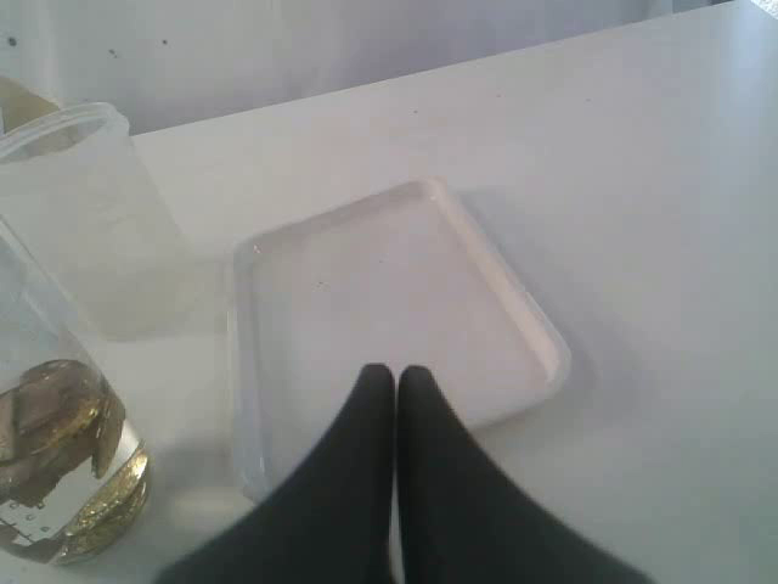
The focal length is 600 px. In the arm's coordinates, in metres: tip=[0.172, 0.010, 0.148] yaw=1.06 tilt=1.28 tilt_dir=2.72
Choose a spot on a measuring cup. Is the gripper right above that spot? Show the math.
Measuring cup: at (55, 462)
Spot straight below the gripper: below the picture
Offset right in the picture ≈ -0.180 m
Offset up in the picture ≈ 0.086 m
Picture right, in the arm's axes = (cos(yaw), sin(yaw)) = (cos(1.06), sin(1.06)) = (0.489, 0.872)
Picture up, in the arm's axes = (-sin(yaw), cos(yaw)) = (-0.872, 0.489)
Move = offset right * picture right + offset up * picture up = -0.180 * (0.489, 0.872) + 0.086 * (-0.872, 0.489) = (-0.163, -0.115) m
Goal = tip + move = (0.172, 0.010) + (-0.163, -0.115) = (0.009, -0.105) m
Distance to move = sqrt((-0.163)^2 + (-0.115)^2) = 0.199 m
Lined up (within 0.02 m)? 0.199 >= 0.02, so no
